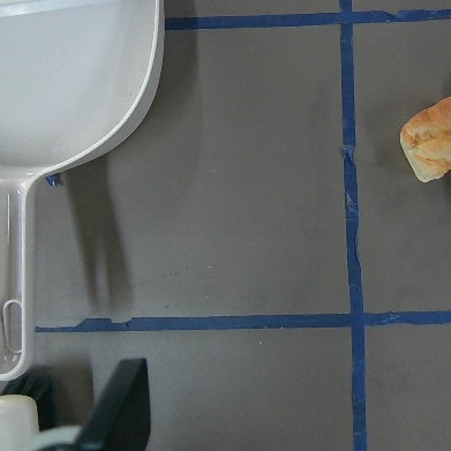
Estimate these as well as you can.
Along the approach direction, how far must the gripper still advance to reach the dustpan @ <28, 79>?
275 mm
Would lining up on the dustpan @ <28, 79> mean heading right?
no
